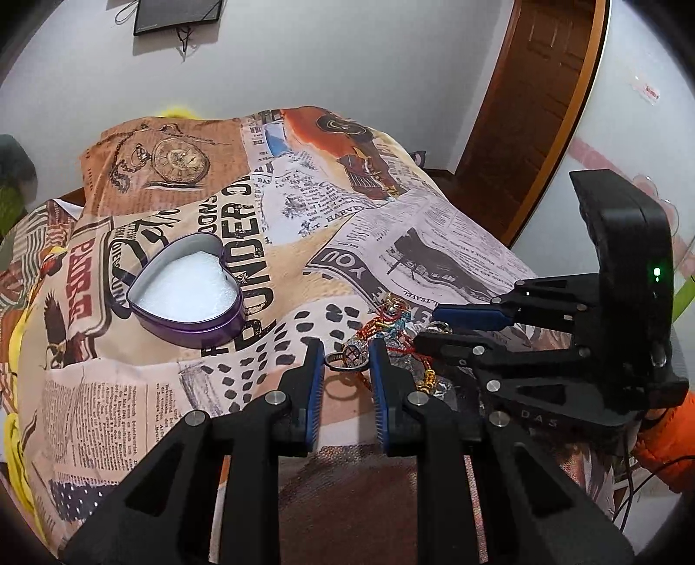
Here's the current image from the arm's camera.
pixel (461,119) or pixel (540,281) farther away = pixel (461,119)
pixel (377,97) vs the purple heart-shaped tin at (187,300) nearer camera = purple heart-shaped tin at (187,300)
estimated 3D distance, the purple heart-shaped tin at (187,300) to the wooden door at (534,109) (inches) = 83.1
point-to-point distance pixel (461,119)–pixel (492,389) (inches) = 90.0
